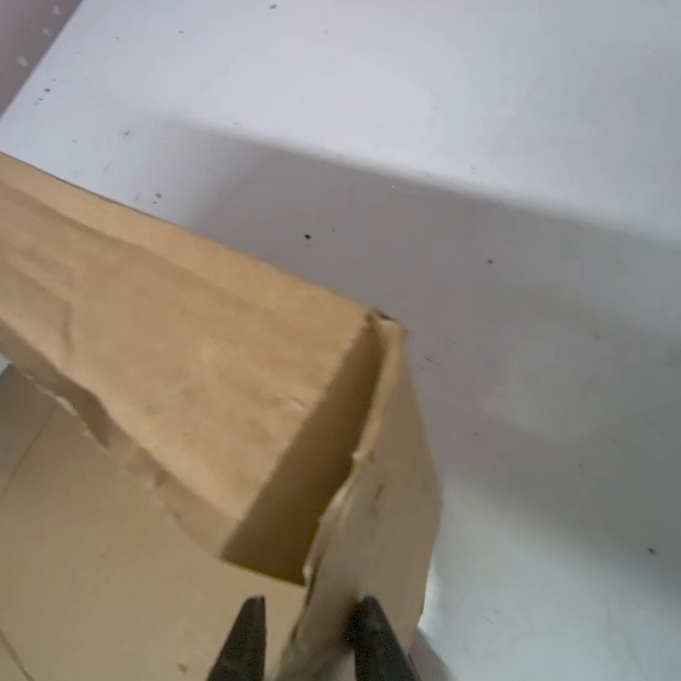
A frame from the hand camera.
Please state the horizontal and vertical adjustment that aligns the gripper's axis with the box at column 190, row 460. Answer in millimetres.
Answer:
Left by 22 mm and up by 35 mm.
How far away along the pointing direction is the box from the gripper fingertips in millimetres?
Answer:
7 mm.
